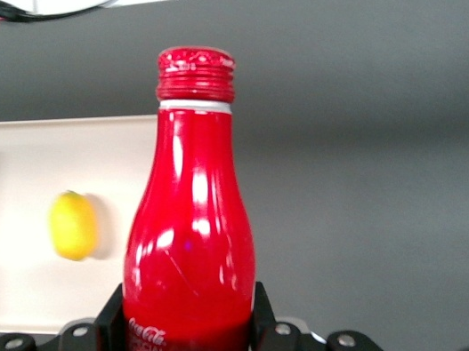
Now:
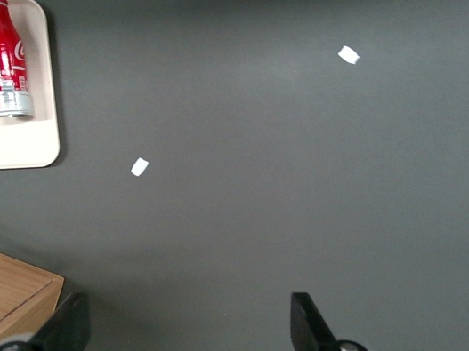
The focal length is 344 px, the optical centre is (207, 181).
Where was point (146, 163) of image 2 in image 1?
hidden
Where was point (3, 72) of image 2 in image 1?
hidden
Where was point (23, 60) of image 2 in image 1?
hidden
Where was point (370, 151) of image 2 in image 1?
out of view
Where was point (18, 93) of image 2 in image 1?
hidden
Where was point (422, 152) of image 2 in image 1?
out of view
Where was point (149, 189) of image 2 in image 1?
out of view
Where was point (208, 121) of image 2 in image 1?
[411, 290]
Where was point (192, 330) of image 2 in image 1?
out of view
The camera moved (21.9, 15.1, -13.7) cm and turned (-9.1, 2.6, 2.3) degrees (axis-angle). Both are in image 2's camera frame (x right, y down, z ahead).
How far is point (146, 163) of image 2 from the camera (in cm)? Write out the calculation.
Same point in image 1: hidden, so can't triangulate
Depth by eye ≈ 56.8 cm
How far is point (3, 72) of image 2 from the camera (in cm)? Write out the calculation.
Same point in image 1: hidden, so can't triangulate
Depth by eye ≈ 51.6 cm
